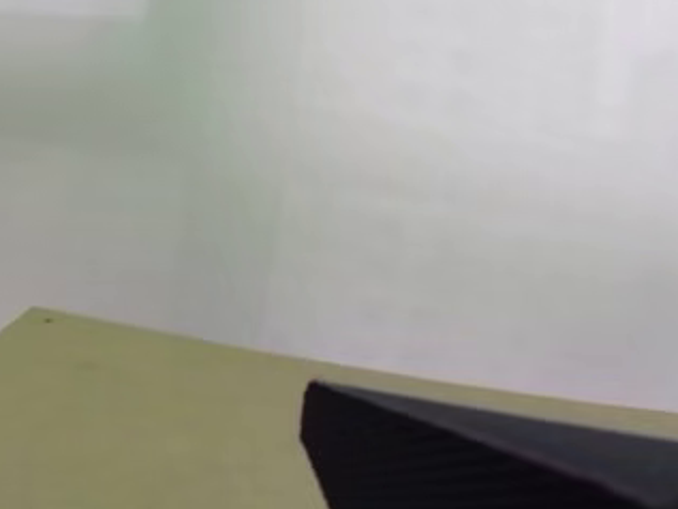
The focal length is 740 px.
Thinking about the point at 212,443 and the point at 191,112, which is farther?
the point at 191,112

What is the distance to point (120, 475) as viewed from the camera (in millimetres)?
362

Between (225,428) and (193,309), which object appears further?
(193,309)

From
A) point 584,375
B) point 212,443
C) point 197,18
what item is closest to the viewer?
point 212,443

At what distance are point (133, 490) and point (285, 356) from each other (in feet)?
0.78

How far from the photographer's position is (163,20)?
56.6 cm

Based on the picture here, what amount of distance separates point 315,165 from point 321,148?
15 mm

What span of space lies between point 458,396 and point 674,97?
32.0 centimetres

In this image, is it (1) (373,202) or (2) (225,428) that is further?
(1) (373,202)

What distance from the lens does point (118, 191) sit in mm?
597

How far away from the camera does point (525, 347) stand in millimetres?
646

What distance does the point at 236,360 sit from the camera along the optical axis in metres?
0.55

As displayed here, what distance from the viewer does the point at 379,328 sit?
63.7 centimetres

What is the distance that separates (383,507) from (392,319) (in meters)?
0.55

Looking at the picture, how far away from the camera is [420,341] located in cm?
64.1

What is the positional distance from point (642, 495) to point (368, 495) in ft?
0.15

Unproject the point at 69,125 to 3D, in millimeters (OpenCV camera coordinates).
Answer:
(-223, -109, 581)

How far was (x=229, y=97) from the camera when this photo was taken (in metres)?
0.58

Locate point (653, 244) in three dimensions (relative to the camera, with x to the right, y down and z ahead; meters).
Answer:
(0.293, -0.005, 0.633)

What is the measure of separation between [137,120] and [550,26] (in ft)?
1.18

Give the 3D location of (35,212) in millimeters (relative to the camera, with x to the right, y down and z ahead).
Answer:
(-260, -36, 597)

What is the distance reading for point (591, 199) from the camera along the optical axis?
2.039ft

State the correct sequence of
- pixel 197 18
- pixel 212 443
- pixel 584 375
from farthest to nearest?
pixel 584 375
pixel 197 18
pixel 212 443
